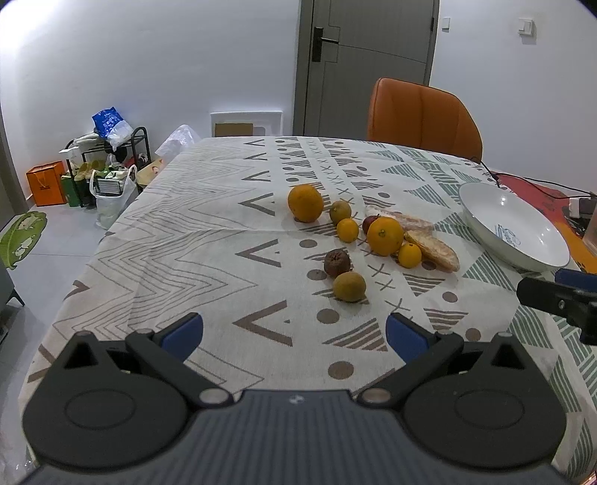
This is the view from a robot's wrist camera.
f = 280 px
The depth of the patterned cloth at (209, 239) is 275 millimeters.
Given the dark brown fruit at (337, 262) and the orange chair at (424, 112), the farther one from the lens is the orange chair.
The 3D distance between the greenish-brown fruit at (349, 285) and the orange chair at (424, 112) comes to 836 millimeters.
Looking through the camera, the greenish-brown fruit at (349, 285) is about 217 millimeters away.
Between the spot at (183, 296) and the spot at (152, 246), the one that comes first in depth is the spot at (183, 296).
